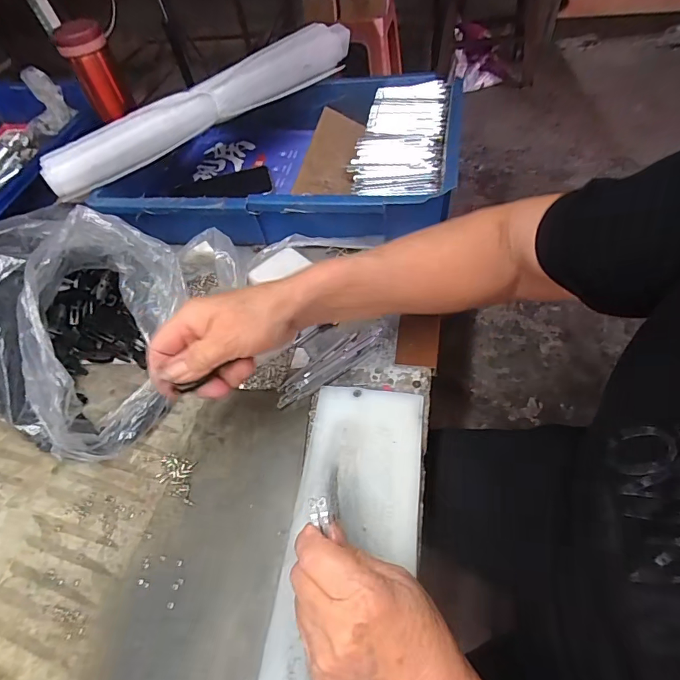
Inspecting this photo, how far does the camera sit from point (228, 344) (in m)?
0.283

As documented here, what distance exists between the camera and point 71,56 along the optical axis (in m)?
0.531

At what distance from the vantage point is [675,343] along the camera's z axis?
0.220 metres

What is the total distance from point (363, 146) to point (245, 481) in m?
0.414

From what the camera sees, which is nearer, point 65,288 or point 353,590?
point 353,590

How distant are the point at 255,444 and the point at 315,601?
0.163m

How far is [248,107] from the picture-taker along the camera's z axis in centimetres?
55.1

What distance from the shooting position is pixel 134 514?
1.151 feet

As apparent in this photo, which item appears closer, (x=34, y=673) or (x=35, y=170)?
(x=34, y=673)

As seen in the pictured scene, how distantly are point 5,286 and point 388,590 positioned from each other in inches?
16.59

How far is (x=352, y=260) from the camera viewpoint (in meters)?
0.310

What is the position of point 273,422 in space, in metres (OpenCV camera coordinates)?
(-0.059, 0.074, 0.382)

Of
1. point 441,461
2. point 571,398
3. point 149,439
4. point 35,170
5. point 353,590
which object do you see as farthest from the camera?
point 571,398

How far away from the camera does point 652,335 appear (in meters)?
0.231

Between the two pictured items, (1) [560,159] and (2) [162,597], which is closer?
(2) [162,597]

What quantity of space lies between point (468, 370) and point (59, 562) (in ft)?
3.051

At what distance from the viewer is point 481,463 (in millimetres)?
436

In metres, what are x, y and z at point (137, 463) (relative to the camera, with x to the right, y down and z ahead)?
(-0.179, 0.110, 0.377)

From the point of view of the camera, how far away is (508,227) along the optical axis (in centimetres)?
31.9

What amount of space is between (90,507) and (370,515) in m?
0.236

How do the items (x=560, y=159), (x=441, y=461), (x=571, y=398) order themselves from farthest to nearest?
(x=560, y=159), (x=571, y=398), (x=441, y=461)

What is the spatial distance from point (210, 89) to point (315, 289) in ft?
1.263

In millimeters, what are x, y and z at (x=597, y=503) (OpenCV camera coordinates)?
(162, 103, 267)
